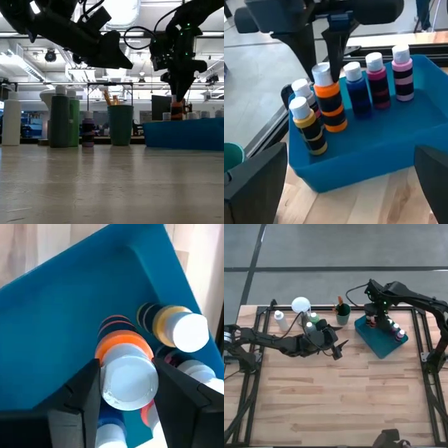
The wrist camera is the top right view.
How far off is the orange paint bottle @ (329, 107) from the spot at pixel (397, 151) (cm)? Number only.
10.5
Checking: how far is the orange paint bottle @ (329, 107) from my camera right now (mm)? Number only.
314
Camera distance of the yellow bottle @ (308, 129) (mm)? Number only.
344
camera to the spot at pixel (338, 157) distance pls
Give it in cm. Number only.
27.8
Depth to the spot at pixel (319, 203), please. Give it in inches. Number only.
12.3
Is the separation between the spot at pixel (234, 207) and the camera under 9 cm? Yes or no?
yes
